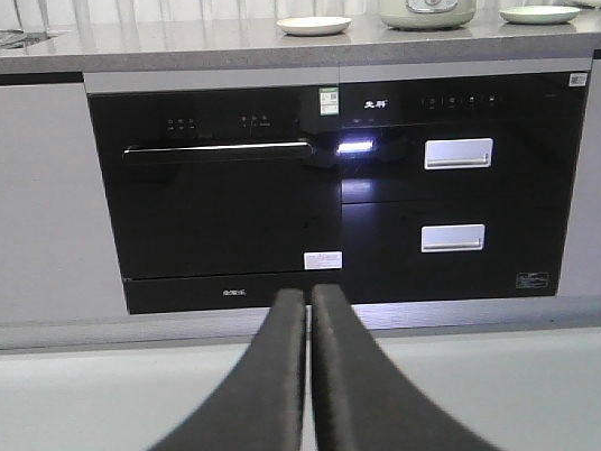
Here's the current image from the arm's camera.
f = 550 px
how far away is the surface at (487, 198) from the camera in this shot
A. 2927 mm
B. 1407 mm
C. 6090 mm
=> B
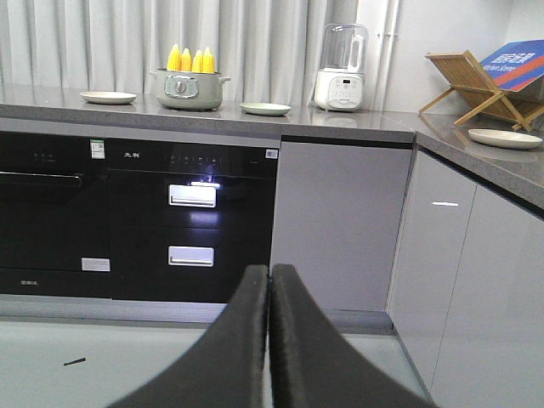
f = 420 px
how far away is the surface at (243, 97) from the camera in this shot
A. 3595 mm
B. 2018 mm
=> B
